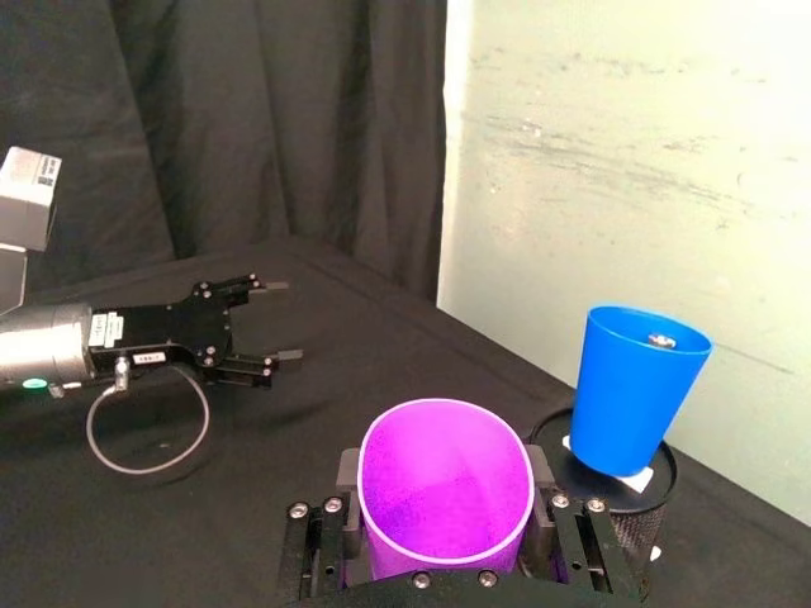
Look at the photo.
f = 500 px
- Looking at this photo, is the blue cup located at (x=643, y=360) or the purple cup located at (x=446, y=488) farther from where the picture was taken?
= blue cup
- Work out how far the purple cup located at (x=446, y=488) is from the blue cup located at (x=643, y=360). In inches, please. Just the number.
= 5.1
